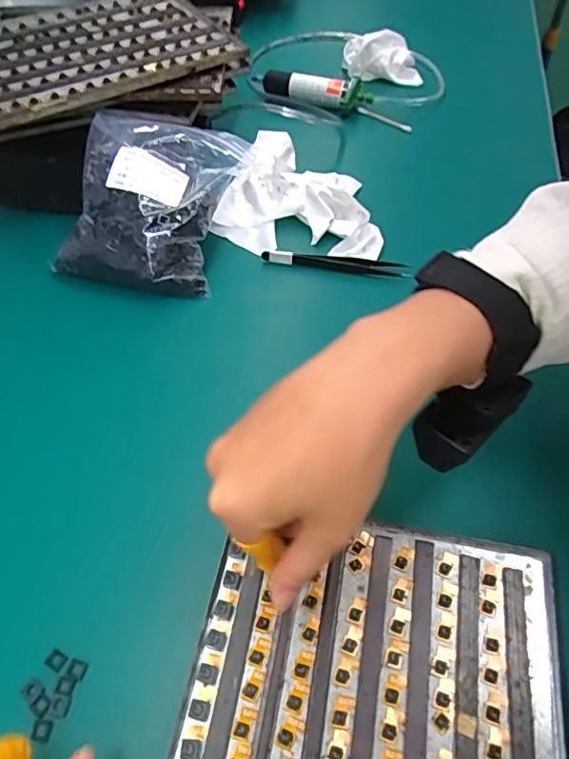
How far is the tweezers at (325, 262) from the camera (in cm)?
46.4
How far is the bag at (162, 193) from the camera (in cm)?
46.9
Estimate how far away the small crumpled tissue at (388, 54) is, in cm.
65.9
